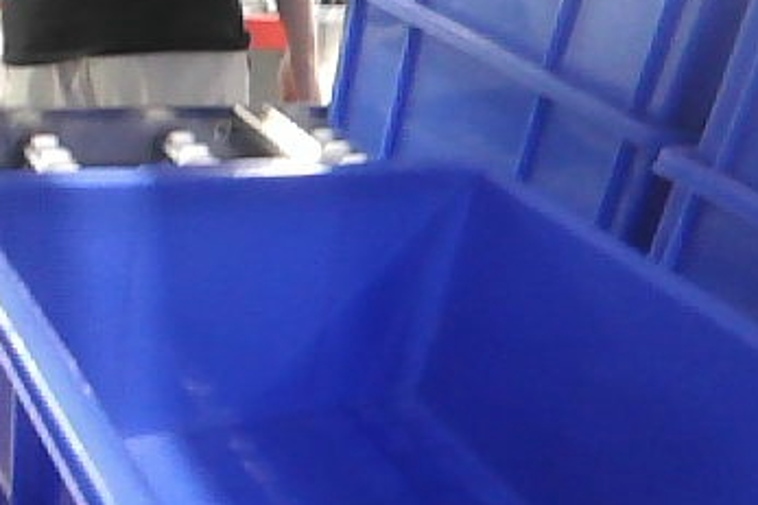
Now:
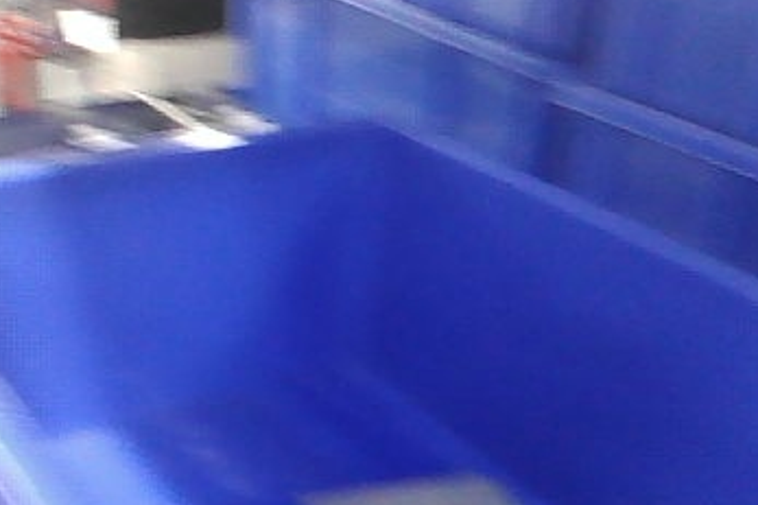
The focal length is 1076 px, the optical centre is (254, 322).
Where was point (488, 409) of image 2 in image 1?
[543, 464]
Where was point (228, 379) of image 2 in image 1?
[290, 400]
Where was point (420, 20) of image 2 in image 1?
[522, 68]
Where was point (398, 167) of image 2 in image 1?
[484, 214]
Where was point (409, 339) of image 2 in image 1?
[473, 384]
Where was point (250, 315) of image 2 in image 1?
[319, 341]
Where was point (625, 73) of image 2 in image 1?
[723, 147]
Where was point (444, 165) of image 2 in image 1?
[530, 219]
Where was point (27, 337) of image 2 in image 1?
[105, 337]
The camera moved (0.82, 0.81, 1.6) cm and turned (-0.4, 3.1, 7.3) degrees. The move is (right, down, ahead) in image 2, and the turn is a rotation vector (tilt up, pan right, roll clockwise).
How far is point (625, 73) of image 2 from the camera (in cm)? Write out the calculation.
In image 1: (723, 147)
Lens distortion: small
Without the rotation = (723, 147) rotated by (0.4, -3.1, -7.3) degrees = (630, 90)
Shift in y = 90 - 73 = 17 px
Pixels from centre = 90 - 322 = -232 px
Depth = (focal length * move down - pixels from centre * move ahead) / shift = (1076 * 0.81 - (-232) * 1.6) / 17 = (871.56 - (-371.2)) / 17 = 1242.76 / 17 = 73.1 cm
